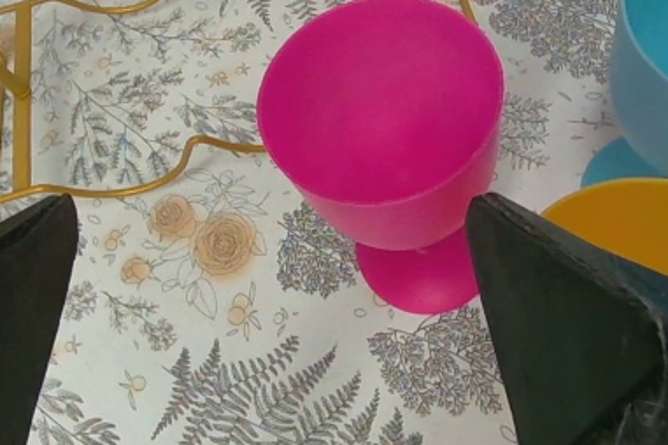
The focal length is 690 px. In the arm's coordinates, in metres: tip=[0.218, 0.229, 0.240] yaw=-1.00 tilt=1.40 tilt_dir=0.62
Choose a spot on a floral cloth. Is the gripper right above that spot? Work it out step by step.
Floral cloth: at (237, 391)
Where the gripper would land: (413, 381)
Error right in the picture ~ -0.094 m
Error up in the picture ~ -0.002 m
Picture right, in the arm's axes = (cos(yaw), sin(yaw)) = (cos(-1.00), sin(-1.00)) = (0.540, -0.841)
Picture up, in the arm's axes = (-sin(yaw), cos(yaw)) = (0.841, 0.540)
Move = error right * picture right + error up * picture up = -0.094 * (0.540, -0.841) + (-0.002) * (0.841, 0.540) = (-0.052, 0.078) m
Goal = tip + move = (0.218, 0.229) + (-0.052, 0.078) = (0.166, 0.307) m
Distance to move = sqrt((-0.052)**2 + 0.078**2) = 0.094 m
Lined up (within 0.02 m)? 0.094 >= 0.02, so no
